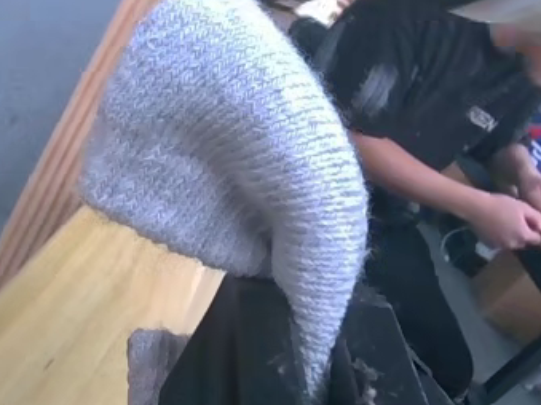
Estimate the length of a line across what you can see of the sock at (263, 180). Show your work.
Real span ≈ 3.7 cm
Edges: (122, 59), (361, 263)
Span in the image = √((361 − 122)² + (263 − 59)²) = 314 px
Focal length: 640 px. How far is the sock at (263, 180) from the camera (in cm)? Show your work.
Depth = focal length × real span / span in the image = 640 × 3.7 / 314 = 7.5 cm
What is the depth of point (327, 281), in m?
0.07
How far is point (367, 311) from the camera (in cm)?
7.5
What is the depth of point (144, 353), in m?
0.10
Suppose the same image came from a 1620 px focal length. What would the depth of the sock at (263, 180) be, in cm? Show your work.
Depth = focal length × real span / span in the image = 1620 × 3.7 / 314 = 19.1 cm
